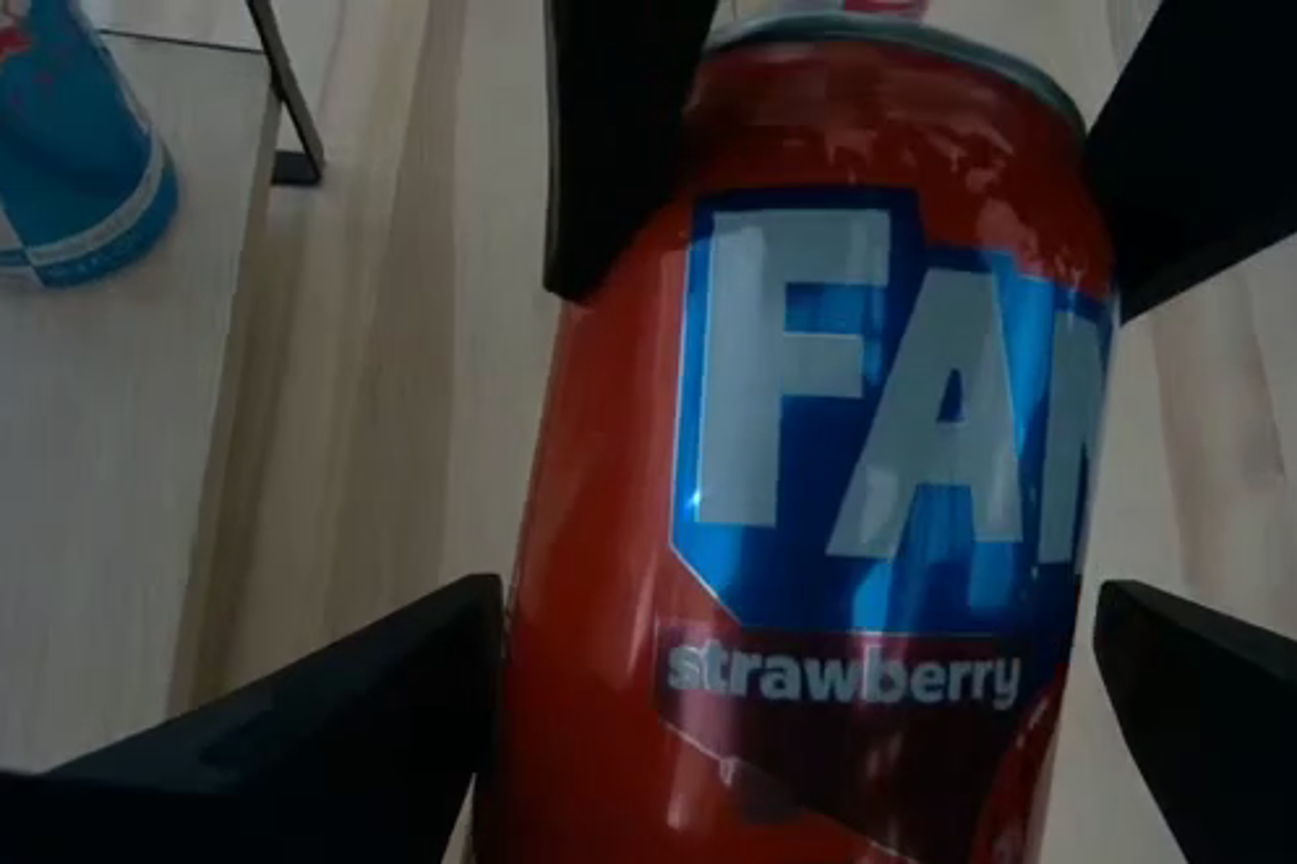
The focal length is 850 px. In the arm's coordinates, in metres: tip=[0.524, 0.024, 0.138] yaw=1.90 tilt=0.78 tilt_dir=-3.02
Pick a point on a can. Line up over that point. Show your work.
Can: pixel (797, 601)
Spot straight below the gripper: (824, 626)
Error right in the image ≈ -0.013 m
Error up in the image ≈ -0.007 m (as if seen from straight overhead; perspective puts the point's pixel above the landing spot)
Image right, in the arm's axes = (cos(yaw), sin(yaw)) = (cos(1.90), sin(1.90)) = (-0.323, 0.946)
Image up, in the arm's axes = (-sin(yaw), cos(yaw)) = (-0.946, -0.323)
Move = error right * image right + error up * image up = -0.013 * (-0.323, 0.946) + (-0.007) * (-0.946, -0.323) = (0.011, -0.010) m
Goal = tip + move = (0.524, 0.024) + (0.011, -0.010) = (0.535, 0.014) m
Distance to move = sqrt(0.011^2 + (-0.010)^2) = 0.015 m
Lined up to begin with (within 0.02 m)? 0.015 < 0.02, so yes
